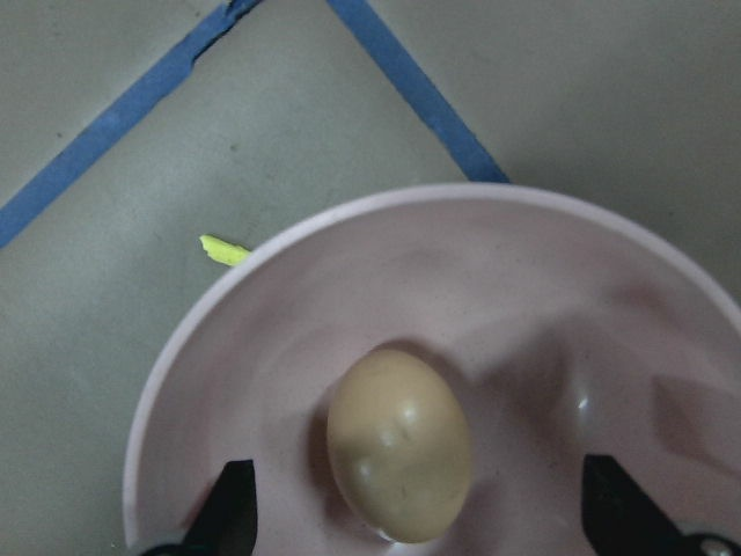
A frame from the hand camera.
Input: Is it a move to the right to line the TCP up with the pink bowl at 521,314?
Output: yes
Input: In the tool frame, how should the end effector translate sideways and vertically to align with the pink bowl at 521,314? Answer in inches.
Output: 1.4 in right / 1.8 in up
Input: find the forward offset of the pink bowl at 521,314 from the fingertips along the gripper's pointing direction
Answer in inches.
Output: 0.5 in
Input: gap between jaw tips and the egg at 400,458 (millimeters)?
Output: 13 mm
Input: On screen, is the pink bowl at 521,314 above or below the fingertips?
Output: above
